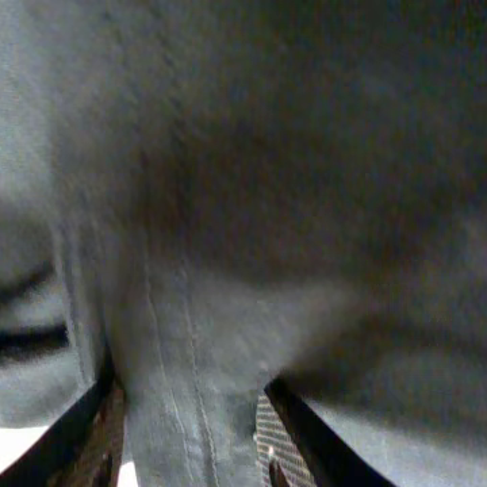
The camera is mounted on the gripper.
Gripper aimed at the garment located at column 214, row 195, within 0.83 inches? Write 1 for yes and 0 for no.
0

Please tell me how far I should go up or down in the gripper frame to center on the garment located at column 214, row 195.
Up by 1.8 inches.

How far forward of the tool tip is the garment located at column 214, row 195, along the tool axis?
Approx. 0.3 inches.

